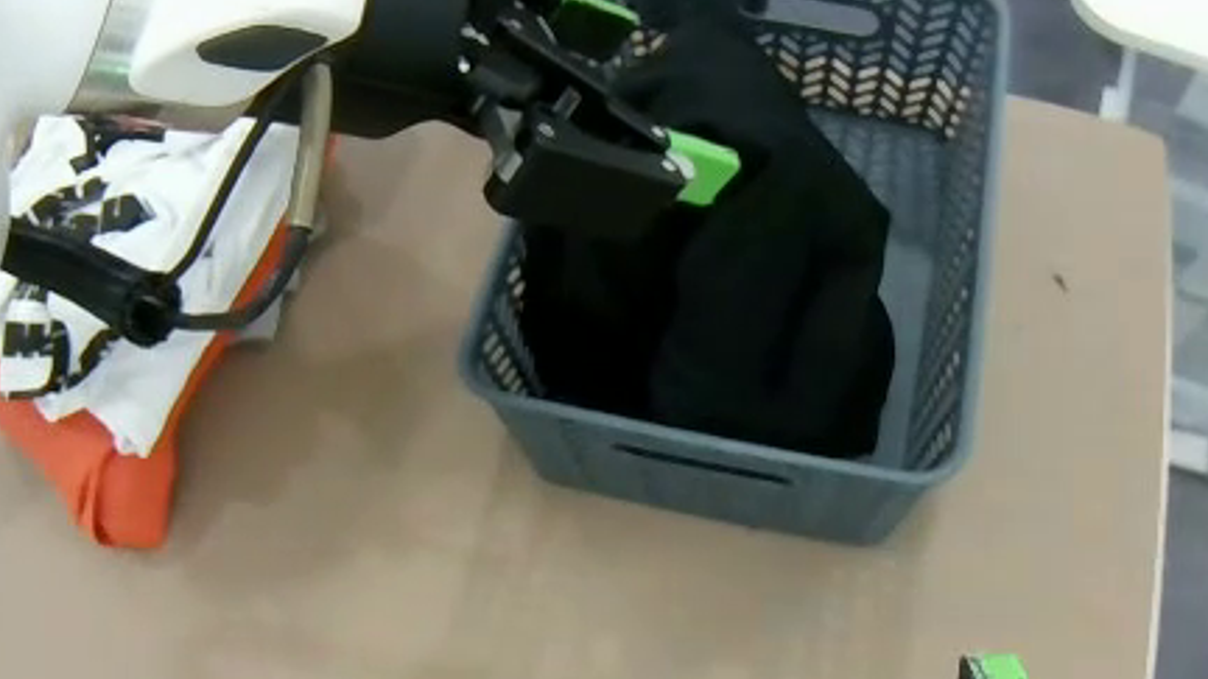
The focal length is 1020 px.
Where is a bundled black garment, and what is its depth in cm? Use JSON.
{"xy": [736, 322], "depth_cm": 42.4}
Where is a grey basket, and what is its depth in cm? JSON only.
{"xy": [893, 51], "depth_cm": 57.2}
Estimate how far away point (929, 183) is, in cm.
61.2
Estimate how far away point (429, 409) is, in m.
0.557
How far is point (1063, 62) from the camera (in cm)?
179.6
